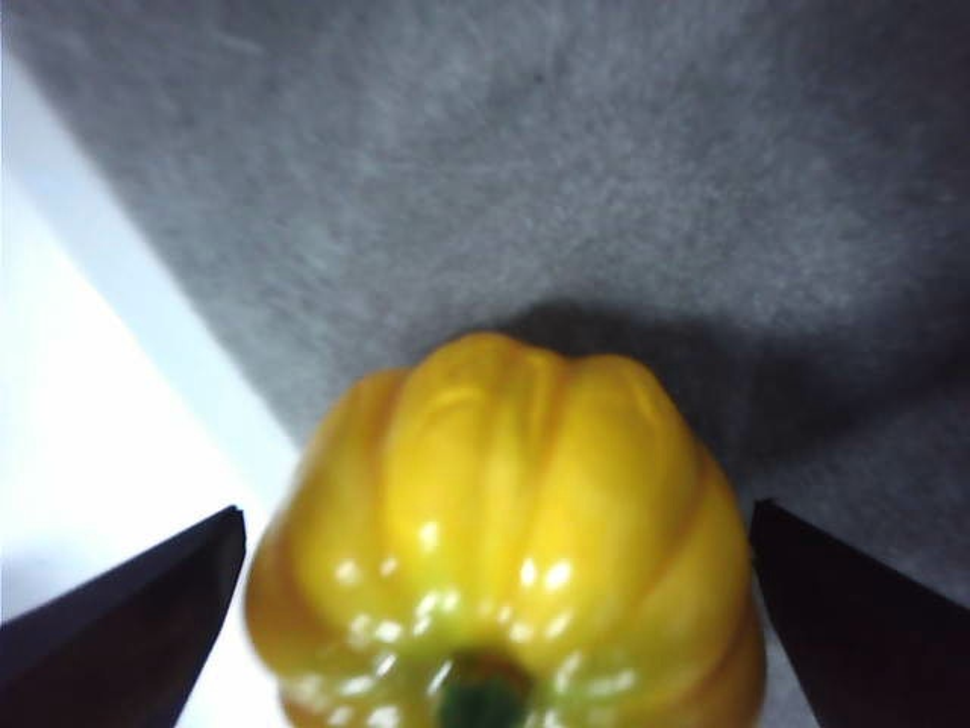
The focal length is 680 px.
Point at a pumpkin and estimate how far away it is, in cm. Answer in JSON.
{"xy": [508, 531], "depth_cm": 8.6}
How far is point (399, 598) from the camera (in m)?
0.086
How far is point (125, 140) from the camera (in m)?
0.136
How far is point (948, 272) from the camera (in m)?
0.112
